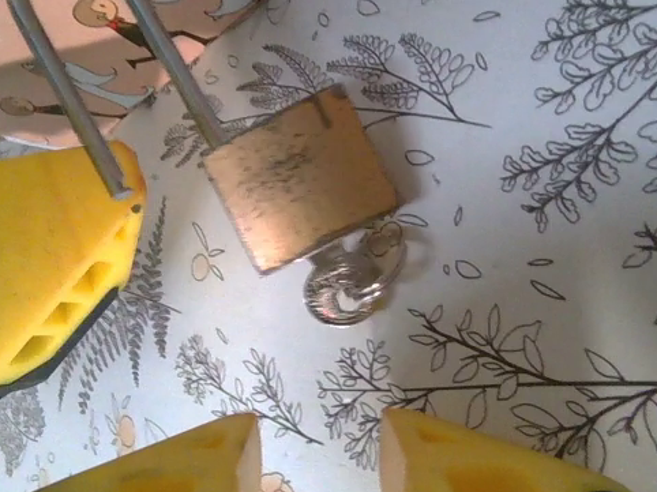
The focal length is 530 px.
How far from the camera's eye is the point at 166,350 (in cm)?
15.9

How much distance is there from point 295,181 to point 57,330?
7.2 centimetres

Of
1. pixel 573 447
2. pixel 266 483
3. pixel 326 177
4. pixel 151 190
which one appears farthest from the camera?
pixel 151 190

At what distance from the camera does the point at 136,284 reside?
175mm

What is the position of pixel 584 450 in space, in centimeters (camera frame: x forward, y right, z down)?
(7.9, 3.8, 3.0)

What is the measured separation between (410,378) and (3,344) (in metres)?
0.090

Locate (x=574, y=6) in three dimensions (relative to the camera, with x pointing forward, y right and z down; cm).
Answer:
(8.3, 3.9, -3.8)

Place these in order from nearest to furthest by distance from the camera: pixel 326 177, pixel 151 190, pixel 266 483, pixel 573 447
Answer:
pixel 573 447, pixel 326 177, pixel 266 483, pixel 151 190

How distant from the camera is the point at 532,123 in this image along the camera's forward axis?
87 millimetres

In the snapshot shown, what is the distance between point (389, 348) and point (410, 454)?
0.030 m

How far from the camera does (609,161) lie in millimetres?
79

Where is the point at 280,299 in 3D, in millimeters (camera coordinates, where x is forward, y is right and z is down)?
(126, -12, 13)

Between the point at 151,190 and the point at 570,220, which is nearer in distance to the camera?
the point at 570,220

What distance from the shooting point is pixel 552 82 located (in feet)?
0.280

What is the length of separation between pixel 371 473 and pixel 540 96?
76 mm

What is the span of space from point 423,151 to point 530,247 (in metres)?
0.028

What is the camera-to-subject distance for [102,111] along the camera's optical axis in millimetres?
179

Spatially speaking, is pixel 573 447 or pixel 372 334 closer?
pixel 573 447

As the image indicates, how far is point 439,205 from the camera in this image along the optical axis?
0.322ft

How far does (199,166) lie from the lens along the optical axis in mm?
154

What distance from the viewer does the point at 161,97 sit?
0.172m

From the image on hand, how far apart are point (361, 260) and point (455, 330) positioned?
25 millimetres

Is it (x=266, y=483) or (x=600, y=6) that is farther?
(x=266, y=483)
